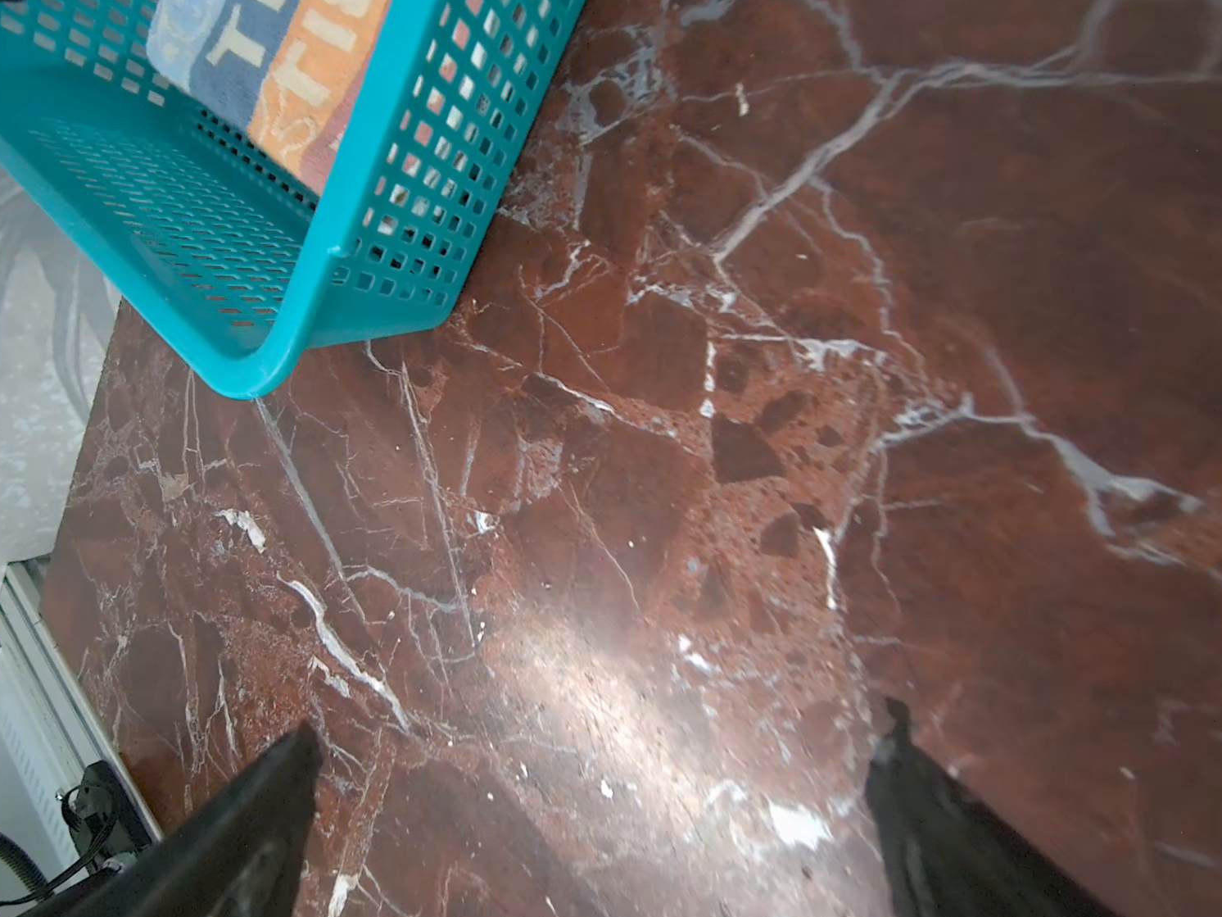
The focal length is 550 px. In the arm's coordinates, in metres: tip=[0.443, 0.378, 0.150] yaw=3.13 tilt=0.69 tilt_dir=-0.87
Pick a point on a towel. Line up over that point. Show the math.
Towel: at (269, 19)
Going straight down, the gripper lands at: (744, 593)
Error right in the image ≈ -0.232 m
Error up in the image ≈ 0.265 m
Image right, in the arm's axes = (cos(yaw), sin(yaw)) = (cos(3.13), sin(3.13)) = (-1.000, 0.012)
Image up, in the arm's axes = (-sin(yaw), cos(yaw)) = (-0.012, -1.000)
Move = error right × image right + error up × image up = -0.232 × (-1.000, 0.012) + 0.265 × (-0.012, -1.000) = (0.229, -0.268) m
New position = tip + move = (0.443, 0.378) + (0.229, -0.268) = (0.672, 0.110) m
Length of the move = √(0.229² + (-0.268)²) = 0.353 m
Already lined up (within 0.02 m)? 0.353 ≥ 0.02, so no
